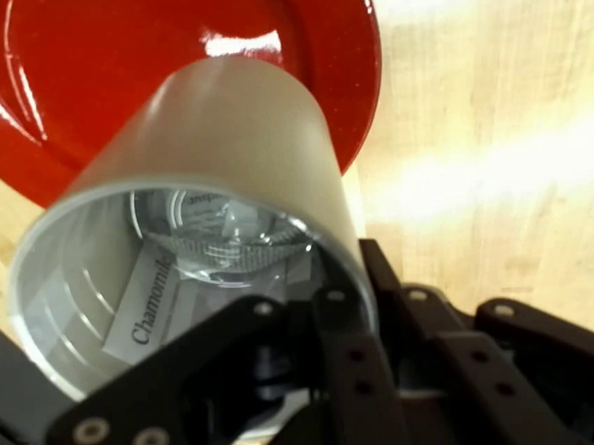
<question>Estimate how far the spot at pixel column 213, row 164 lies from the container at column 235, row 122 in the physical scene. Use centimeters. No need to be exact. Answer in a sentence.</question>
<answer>The distance of the container at column 235, row 122 from the spot at pixel column 213, row 164 is about 3 centimeters.</answer>
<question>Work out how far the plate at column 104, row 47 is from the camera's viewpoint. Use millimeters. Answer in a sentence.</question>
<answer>In camera coordinates, the plate at column 104, row 47 has a depth of 281 millimeters.</answer>
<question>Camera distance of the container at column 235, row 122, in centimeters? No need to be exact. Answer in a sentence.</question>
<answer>In camera coordinates, the container at column 235, row 122 has a depth of 15 centimeters.</answer>
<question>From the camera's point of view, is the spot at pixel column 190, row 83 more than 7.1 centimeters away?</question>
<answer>yep</answer>
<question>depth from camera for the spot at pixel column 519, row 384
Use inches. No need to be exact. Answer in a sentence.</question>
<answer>The range from the camera to the spot at pixel column 519, row 384 is 4 inches.</answer>
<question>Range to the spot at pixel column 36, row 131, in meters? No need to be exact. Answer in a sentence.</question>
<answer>The camera sees the spot at pixel column 36, row 131 at a depth of 0.31 meters.</answer>
